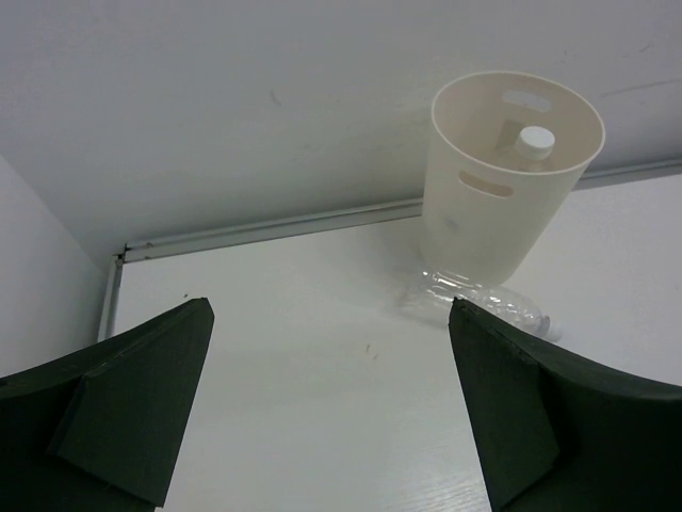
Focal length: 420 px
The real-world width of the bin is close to 18 centimetres.
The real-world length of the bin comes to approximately 28 centimetres.
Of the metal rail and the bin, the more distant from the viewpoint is the metal rail.
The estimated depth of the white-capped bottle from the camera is 46 centimetres.
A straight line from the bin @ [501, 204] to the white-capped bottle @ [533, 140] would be 8 centimetres long.
